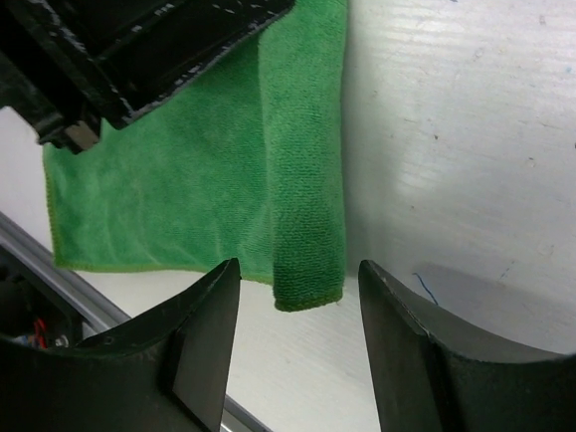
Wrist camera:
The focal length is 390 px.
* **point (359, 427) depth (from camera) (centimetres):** 20
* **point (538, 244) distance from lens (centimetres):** 14
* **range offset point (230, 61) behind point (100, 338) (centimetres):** 11
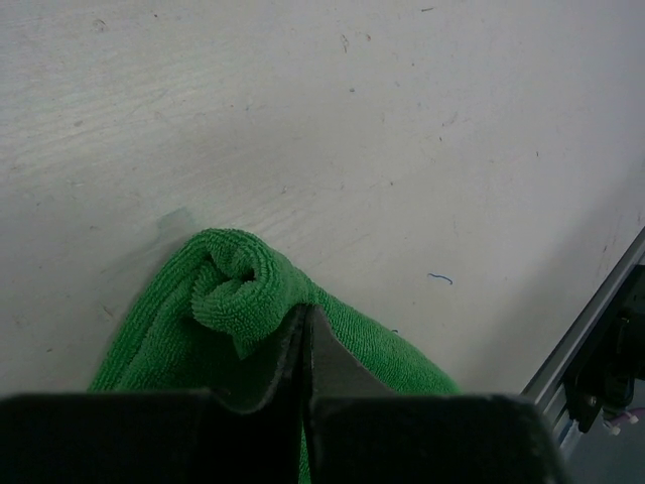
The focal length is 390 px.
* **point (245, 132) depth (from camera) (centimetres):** 15
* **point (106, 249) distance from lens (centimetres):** 12
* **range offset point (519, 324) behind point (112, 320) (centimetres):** 16
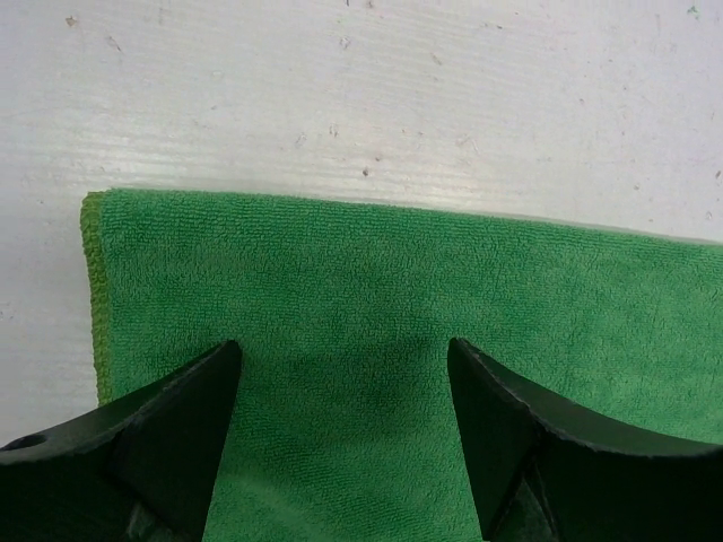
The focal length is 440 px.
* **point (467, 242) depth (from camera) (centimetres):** 17
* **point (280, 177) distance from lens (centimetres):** 15
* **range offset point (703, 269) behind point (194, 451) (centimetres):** 9
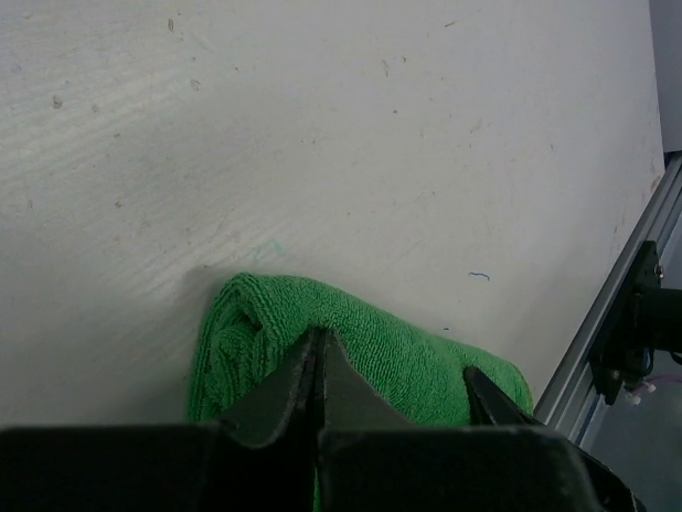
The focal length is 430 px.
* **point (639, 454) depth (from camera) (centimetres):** 51
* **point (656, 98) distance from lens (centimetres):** 51
